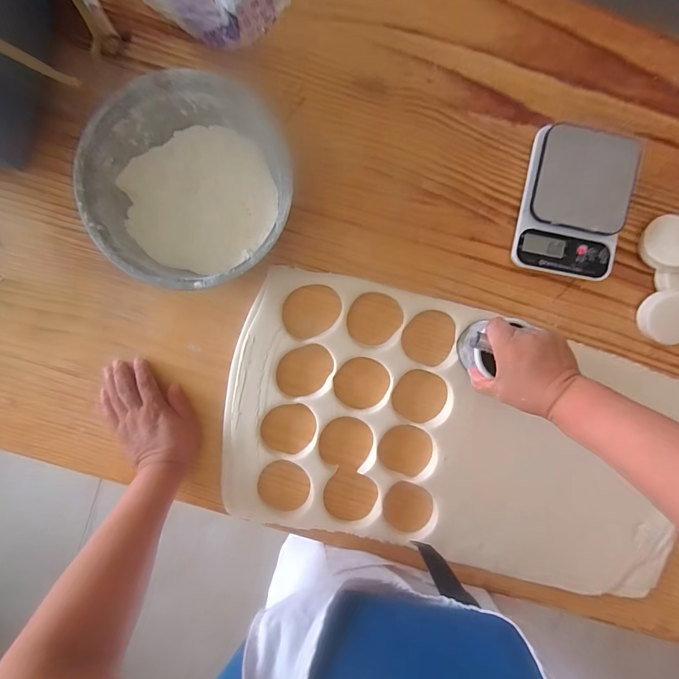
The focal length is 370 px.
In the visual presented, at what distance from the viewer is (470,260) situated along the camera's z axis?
50.2 centimetres

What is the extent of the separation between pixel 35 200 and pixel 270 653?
1.846ft

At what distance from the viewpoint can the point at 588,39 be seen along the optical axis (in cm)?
49.0

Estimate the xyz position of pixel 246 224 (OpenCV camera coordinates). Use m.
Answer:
(-0.120, -0.148, 0.474)

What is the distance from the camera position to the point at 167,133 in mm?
450

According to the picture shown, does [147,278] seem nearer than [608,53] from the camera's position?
Yes

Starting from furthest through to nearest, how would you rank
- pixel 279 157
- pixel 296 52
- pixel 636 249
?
pixel 636 249, pixel 296 52, pixel 279 157

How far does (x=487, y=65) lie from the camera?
1.572 ft

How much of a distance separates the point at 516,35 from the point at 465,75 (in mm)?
78

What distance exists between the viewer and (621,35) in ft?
1.59

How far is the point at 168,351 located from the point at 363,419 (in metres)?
0.28

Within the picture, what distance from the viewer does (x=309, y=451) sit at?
0.49 meters

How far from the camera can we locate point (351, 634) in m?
0.22

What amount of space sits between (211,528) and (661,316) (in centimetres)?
140.7

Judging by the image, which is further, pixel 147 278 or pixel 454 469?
pixel 454 469

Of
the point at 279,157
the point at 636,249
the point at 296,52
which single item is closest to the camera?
the point at 279,157

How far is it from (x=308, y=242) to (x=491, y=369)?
278mm

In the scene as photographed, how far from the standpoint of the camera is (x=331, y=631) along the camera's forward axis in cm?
22.1

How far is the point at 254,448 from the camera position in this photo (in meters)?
0.49

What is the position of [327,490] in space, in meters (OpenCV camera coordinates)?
(-0.016, 0.207, 0.503)

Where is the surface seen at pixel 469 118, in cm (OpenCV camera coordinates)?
(17.2, -29.2, 48.6)

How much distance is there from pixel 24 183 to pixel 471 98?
58.6 cm

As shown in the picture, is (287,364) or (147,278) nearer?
(147,278)
